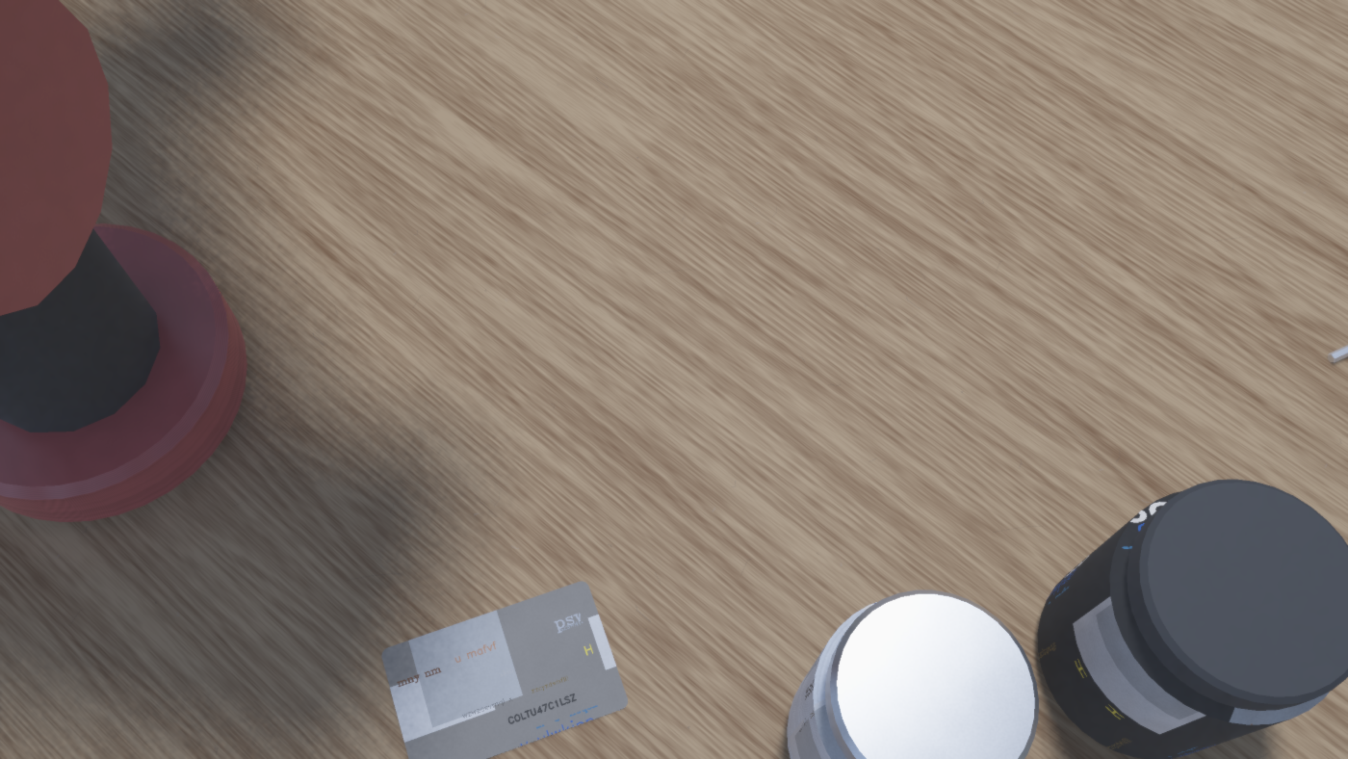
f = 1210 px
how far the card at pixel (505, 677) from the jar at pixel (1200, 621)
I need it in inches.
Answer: 10.0
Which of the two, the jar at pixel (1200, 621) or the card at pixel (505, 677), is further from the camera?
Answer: card
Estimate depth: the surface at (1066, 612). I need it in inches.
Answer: 17.9
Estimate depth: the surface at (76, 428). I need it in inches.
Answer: 18.8
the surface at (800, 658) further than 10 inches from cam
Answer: yes
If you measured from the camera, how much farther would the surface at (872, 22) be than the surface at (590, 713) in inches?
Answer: 6.0
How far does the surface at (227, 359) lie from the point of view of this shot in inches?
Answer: 19.7
